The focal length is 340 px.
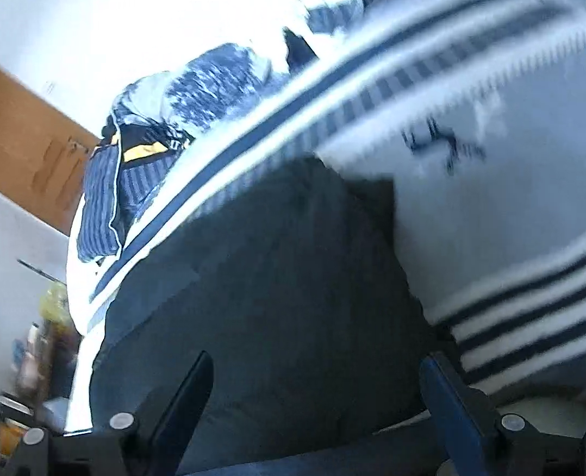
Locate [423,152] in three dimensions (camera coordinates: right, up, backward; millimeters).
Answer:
(146, 99, -350)

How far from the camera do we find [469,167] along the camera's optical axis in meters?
0.298

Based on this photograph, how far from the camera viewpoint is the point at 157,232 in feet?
2.695

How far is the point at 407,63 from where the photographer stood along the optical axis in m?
0.466

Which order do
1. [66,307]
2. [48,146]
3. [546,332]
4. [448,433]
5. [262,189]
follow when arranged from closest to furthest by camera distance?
1. [448,433]
2. [546,332]
3. [262,189]
4. [66,307]
5. [48,146]

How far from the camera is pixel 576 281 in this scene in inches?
7.15

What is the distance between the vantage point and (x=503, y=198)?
0.843ft

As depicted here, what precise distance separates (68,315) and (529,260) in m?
2.070

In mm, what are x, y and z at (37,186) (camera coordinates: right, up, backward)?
(-2013, 450, -2046)

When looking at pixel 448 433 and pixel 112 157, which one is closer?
pixel 448 433

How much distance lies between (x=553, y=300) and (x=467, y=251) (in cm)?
8.9

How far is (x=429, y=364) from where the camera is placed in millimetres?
100

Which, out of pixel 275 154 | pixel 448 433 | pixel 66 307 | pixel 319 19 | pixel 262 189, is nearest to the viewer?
pixel 448 433

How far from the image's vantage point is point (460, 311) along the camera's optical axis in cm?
23.8

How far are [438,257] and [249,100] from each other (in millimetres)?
751

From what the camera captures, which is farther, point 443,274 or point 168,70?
point 168,70

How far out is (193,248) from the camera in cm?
36.0

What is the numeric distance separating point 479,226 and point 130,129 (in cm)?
112.5

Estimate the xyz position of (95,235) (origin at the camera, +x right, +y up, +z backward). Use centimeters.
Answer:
(-69.2, 2.0, -102.8)

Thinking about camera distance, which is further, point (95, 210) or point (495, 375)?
point (95, 210)

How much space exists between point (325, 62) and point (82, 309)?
1217 millimetres

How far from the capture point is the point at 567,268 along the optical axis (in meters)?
0.191

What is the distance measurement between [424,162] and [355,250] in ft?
0.510
